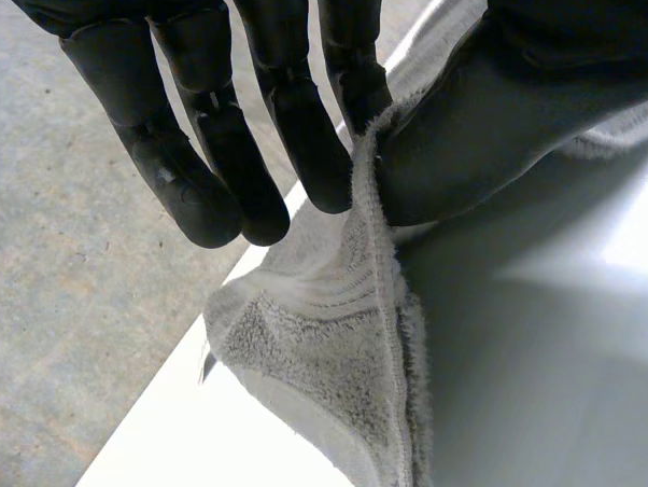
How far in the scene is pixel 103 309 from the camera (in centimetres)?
54.5

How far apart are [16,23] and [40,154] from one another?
0.155 metres

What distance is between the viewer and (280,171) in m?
0.638

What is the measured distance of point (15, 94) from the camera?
0.508 m

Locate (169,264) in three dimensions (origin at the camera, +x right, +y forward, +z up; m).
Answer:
(-0.210, 0.577, -0.029)

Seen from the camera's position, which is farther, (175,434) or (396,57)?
(396,57)

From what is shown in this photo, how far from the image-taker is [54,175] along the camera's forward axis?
52.4cm

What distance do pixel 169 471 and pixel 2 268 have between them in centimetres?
33.6

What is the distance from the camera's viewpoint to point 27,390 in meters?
0.514

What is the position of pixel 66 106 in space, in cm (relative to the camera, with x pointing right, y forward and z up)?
(-32.0, 52.8, 17.1)

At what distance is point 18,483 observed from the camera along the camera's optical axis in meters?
0.510

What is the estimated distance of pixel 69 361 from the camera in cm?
53.1

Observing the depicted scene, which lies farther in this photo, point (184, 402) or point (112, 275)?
point (112, 275)

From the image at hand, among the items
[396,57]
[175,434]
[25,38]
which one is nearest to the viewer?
[175,434]

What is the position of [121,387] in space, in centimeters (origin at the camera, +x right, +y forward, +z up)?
(-26.6, 55.3, -18.9)

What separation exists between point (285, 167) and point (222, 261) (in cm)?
16.9

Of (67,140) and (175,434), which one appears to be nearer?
(175,434)

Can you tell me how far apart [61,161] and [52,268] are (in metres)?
0.134

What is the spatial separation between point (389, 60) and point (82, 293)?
1.893ft

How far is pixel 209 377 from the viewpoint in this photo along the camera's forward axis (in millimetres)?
410

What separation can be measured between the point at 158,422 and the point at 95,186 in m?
0.303

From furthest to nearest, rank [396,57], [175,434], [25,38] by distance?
[396,57] → [25,38] → [175,434]

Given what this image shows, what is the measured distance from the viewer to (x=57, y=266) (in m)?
0.525
